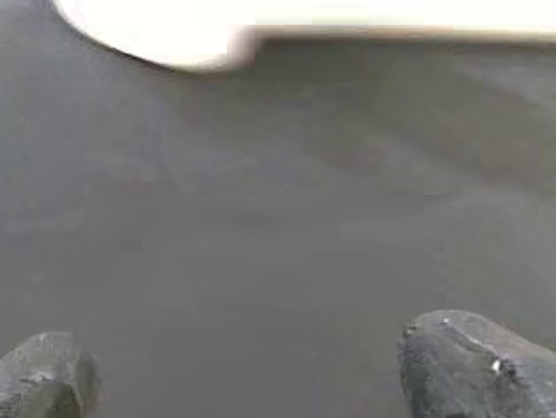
more distant: pixel <273, 225> or pixel <45, 355>	pixel <273, 225>
pixel <493, 417> depth estimate (cm)	7.6
camera-to-pixel <346, 195> distance (cm)	23.4
